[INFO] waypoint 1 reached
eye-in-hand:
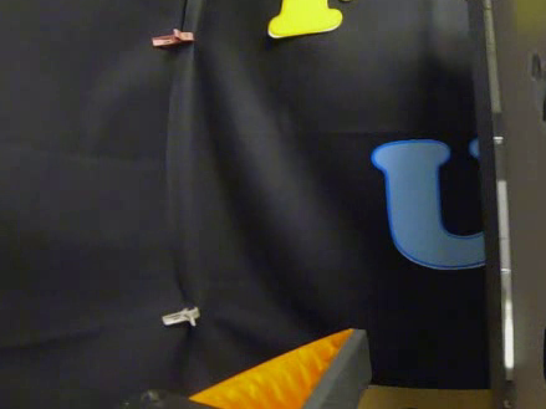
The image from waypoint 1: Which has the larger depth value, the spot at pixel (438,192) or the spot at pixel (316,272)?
The spot at pixel (316,272)

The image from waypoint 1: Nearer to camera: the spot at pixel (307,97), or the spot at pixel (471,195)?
The spot at pixel (471,195)

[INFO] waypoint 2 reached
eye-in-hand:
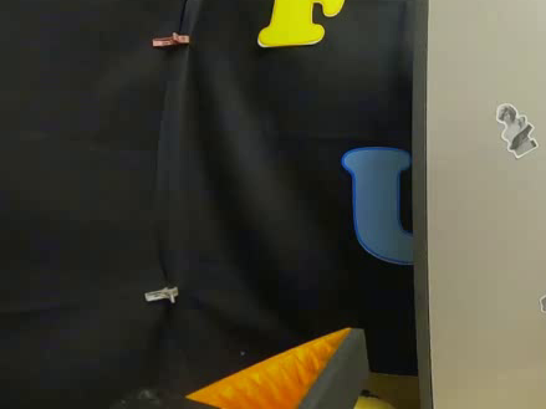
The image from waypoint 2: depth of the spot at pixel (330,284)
40.7 in

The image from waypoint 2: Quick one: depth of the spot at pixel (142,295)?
39.1 in

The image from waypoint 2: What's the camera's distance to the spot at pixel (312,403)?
4.2 in

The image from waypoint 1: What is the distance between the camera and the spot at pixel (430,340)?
33.6 in

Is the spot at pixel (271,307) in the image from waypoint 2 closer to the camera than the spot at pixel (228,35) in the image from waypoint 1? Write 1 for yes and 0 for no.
0

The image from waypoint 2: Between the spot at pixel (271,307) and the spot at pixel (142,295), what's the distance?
14.4 in

